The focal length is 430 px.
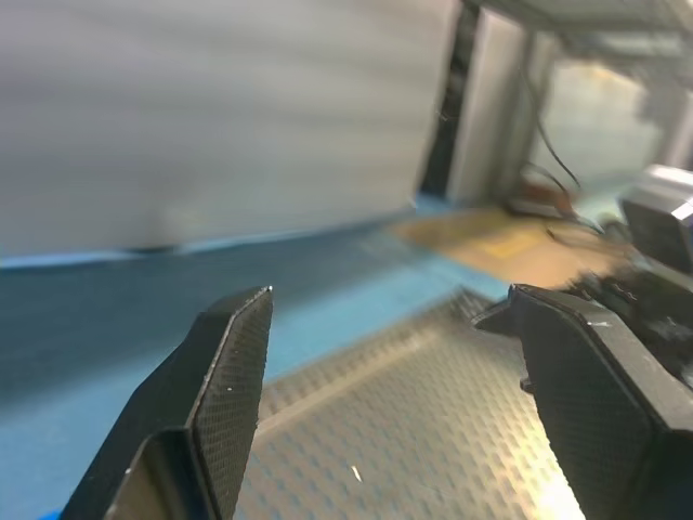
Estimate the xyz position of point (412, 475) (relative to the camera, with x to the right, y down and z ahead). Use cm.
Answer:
(4.1, 14.0, 28.2)

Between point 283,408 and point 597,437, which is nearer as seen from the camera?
point 597,437

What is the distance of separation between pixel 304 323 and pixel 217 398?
38.0cm

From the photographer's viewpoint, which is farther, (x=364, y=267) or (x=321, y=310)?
(x=364, y=267)

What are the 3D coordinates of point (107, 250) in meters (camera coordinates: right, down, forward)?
(-0.312, -0.017, 0.546)

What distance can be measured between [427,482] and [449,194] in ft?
2.74

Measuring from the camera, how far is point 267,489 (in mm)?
261

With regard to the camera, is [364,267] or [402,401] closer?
[402,401]

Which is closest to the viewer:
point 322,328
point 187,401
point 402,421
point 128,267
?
point 187,401

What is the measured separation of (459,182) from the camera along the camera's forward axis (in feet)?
3.37

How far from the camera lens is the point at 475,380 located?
1.244 ft

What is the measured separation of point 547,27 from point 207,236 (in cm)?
83.7

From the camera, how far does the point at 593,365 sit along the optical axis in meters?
0.07

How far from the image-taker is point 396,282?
1.862 feet

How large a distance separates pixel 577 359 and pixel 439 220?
806 mm

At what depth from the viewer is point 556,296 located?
0.09m

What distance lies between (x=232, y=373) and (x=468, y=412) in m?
0.31

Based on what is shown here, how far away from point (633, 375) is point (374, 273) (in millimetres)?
523

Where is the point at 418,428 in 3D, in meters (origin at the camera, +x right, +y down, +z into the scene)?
(0.051, 0.123, 0.320)

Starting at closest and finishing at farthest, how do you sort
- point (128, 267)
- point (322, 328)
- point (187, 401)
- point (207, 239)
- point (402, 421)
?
1. point (187, 401)
2. point (402, 421)
3. point (322, 328)
4. point (128, 267)
5. point (207, 239)

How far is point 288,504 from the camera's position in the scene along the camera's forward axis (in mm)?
254

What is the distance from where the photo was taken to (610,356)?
0.07 metres

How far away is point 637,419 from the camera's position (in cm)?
6.2
